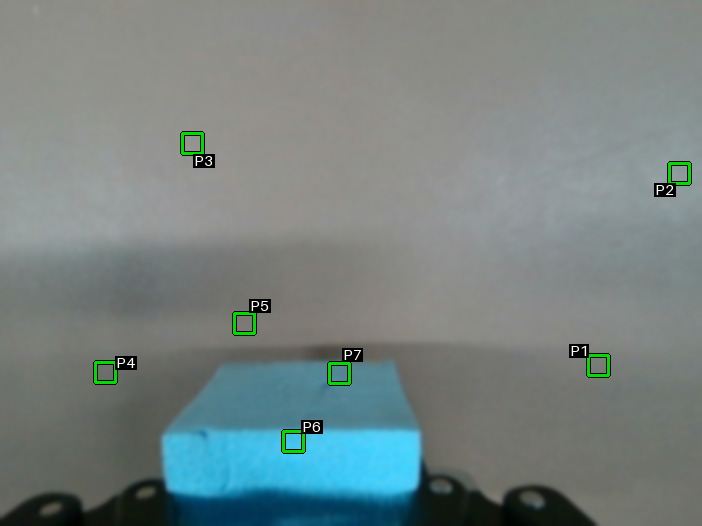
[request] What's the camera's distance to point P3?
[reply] It's about 20.8 cm away.
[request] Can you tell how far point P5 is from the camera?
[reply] Roughly 21.1 cm.
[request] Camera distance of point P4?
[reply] Close to 21.6 cm.
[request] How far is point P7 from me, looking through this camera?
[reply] Somewhere near 15.4 cm.
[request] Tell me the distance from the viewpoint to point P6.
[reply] Depth: 10.8 cm.
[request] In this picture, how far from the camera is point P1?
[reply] It's 20.3 cm away.
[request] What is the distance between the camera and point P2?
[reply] Its depth is about 19.7 cm.
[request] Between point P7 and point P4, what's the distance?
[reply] Best guess: 12.4 cm.
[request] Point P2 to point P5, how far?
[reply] Somewhere around 18.8 cm.
